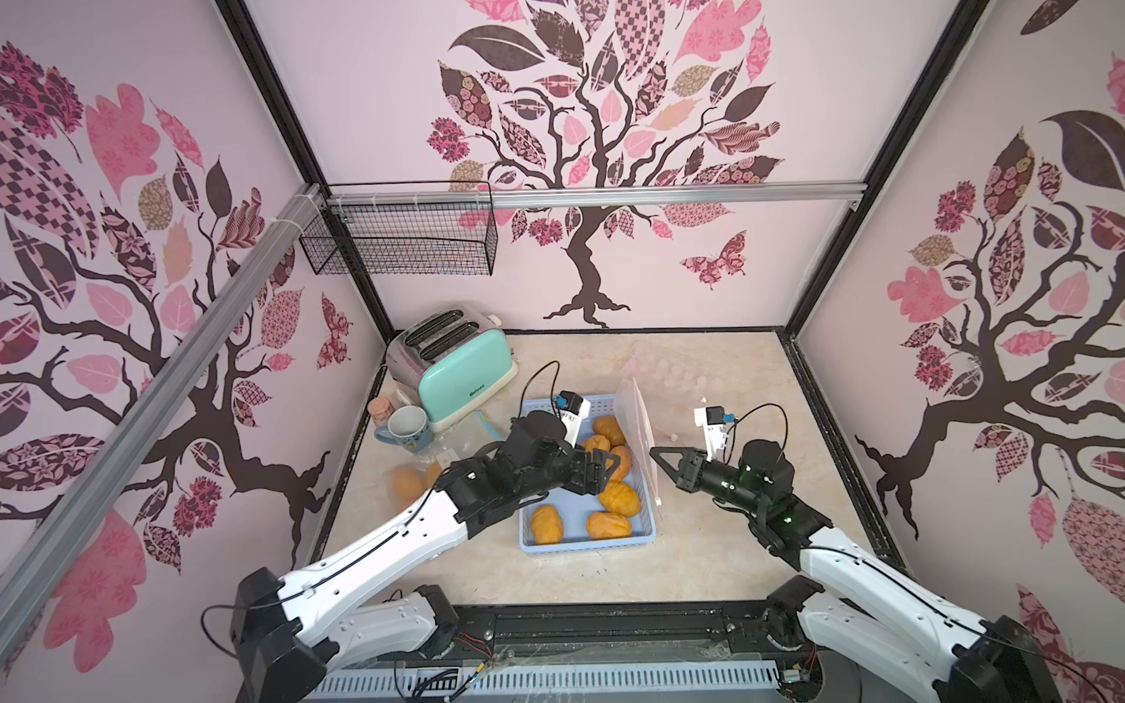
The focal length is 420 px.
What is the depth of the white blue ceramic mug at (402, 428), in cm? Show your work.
Physical size ≈ 9.7 cm
Opposite edges: (402, 406), (402, 450)
Size in pixels = 450 - 406 = 44 px
Distance from the camera = focal length * physical size / size in pixels = 420 * 9.7 / 44 = 92.6 cm
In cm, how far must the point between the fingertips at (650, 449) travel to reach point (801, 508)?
24.9
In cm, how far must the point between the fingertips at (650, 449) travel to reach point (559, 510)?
25.7
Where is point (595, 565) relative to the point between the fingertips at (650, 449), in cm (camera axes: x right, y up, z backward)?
-9.4, -24.1, -7.4
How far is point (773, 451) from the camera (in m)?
0.62
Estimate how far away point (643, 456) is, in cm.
76.0
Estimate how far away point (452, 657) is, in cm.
72.2
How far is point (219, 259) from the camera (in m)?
0.67
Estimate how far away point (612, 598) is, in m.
0.79
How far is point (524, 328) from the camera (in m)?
1.27
